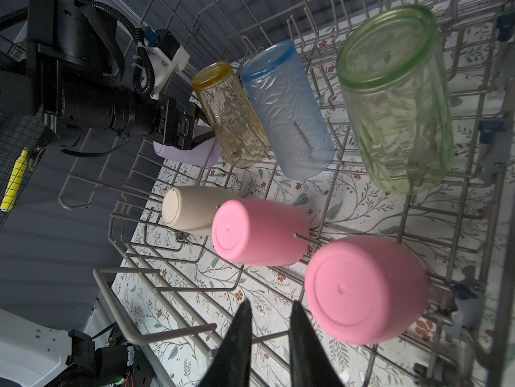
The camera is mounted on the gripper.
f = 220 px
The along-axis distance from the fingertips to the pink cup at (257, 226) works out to 0.108m.
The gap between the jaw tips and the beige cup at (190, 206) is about 0.214m.
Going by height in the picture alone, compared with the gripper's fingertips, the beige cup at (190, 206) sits higher.
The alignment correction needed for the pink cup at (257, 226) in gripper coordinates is 0.016m left and 0.034m down.
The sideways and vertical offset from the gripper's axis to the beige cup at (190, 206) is 0.107m left and 0.054m down.
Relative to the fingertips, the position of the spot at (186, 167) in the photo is higher.
